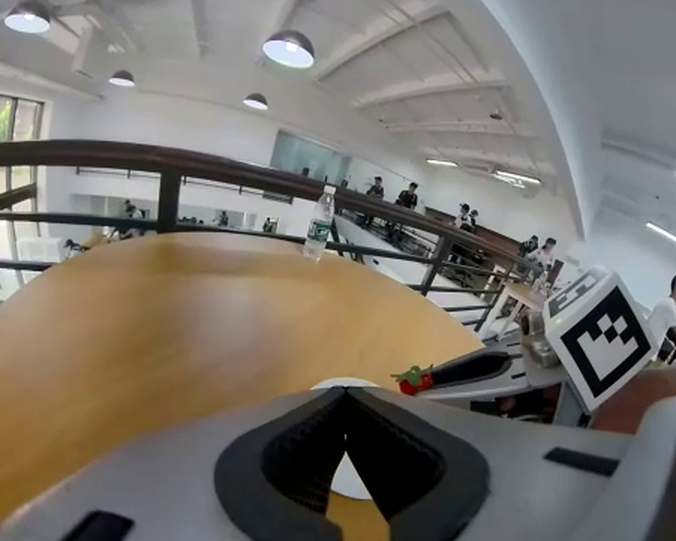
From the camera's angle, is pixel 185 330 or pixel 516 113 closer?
pixel 185 330

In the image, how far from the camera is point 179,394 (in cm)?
19.6

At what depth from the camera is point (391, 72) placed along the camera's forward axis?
359.6cm

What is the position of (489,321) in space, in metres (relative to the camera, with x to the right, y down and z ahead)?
(1.309, 0.439, 1.711)

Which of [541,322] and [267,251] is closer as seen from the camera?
[541,322]

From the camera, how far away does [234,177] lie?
0.625 metres

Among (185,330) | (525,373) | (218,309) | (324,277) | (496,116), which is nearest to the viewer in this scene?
(525,373)

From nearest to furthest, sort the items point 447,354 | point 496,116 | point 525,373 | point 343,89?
1. point 525,373
2. point 447,354
3. point 496,116
4. point 343,89

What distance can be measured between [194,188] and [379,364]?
573.0 centimetres

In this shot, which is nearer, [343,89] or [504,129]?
[504,129]

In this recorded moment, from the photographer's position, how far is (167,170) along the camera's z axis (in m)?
0.528

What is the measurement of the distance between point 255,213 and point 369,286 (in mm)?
5395

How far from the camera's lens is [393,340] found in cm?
42.0

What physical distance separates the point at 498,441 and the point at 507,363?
14.5 centimetres

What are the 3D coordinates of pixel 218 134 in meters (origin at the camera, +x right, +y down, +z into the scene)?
(-2.921, -3.331, 4.692)

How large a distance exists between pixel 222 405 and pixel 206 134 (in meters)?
6.338

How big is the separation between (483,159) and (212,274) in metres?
6.719

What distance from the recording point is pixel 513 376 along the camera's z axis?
0.135 m

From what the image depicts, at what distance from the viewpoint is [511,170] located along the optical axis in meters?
4.658

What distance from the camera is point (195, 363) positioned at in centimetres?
24.1

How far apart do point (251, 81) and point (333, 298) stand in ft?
20.431

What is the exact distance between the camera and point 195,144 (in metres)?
4.560

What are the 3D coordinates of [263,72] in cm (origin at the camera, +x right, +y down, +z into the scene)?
(-177.9, -467.0, 422.2)
